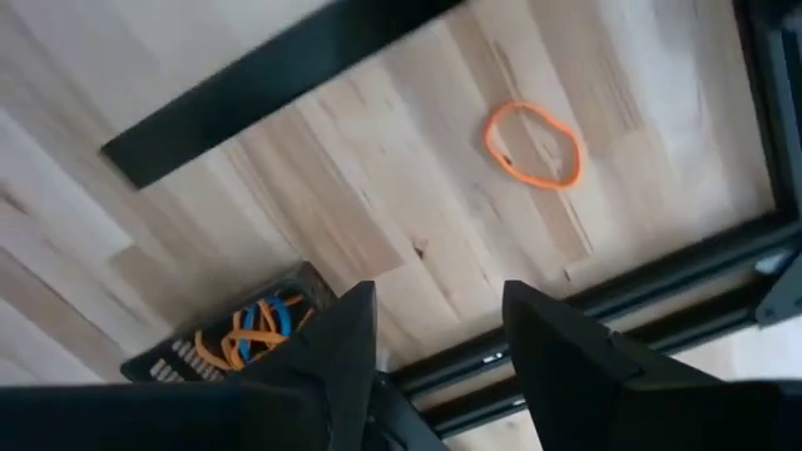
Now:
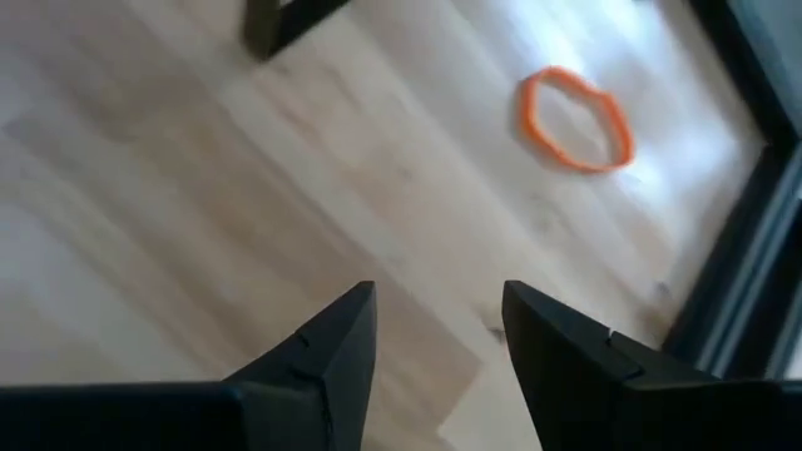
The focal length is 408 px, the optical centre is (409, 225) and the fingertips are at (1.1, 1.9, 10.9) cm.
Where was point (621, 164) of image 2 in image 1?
[564, 185]
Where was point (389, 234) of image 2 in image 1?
[365, 180]
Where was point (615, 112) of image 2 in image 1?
[579, 144]
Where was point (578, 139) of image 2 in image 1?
[531, 157]
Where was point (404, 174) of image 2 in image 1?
[381, 150]
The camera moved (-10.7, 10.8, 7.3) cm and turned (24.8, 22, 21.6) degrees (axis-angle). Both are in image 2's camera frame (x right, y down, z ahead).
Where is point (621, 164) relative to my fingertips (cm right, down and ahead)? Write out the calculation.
Match in image 1: (564, 185)
Lens distortion: small
Without the rotation = (564, 185) rotated by (-24.8, -22, -21.6) degrees = (413, 337)
Parallax in x = 413 - 621 = -208 px
Pixels from centre = 413 - 409 = 4 px
Depth = (focal length * move right - pixels from centre * move ahead) / parallax = (408 * (-10.7) - 4 * 7.3) / (-208) = (-4365.6 - 29.2) / (-208) = -4394.8 / (-208) = 21.1 cm
Right of the camera = (x - centre x) * depth / focal length = (621 - 409) * 21.1 / 408 = 11.0 cm
Down from the camera = (y - centre y) * depth / focal length = (164 - 225) * 21.1 / 408 = -3.2 cm
Offset = (right, down, depth) - fingertips = (11.0, -3.2, 21.1) - (1.1, 1.9, 10.9) = (9.9, -5.1, 10.2) cm
Between the fingers? no
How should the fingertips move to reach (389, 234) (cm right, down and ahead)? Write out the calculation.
Match in image 1: (365, 180)
Lens distortion: small
Without the rotation = (365, 180) rotated by (-24.8, -22, -21.6) degrees = (204, 424)
Parallax in y = 424 - 234 = 190 px
Pixels from centre = 424 - 225 = 199 px
Depth = (focal length * move down - pixels from centre * move ahead) / parallax = (408 * 10.8 - 199 * 7.3) / 190 = (4406.4 - 1452.7) / 190 = 2953.7 / 190 = 15.5 cm
Right of the camera = (x - centre x) * depth / focal length = (389 - 409) * 15.5 / 408 = -0.8 cm
Down from the camera = (y - centre y) * depth / focal length = (234 - 225) * 15.5 / 408 = 0.3 cm
Offset = (right, down, depth) - fingertips = (-0.8, 0.3, 15.5) - (1.1, 1.9, 10.9) = (-1.9, -1.6, 4.6) cm
Between the fingers? no
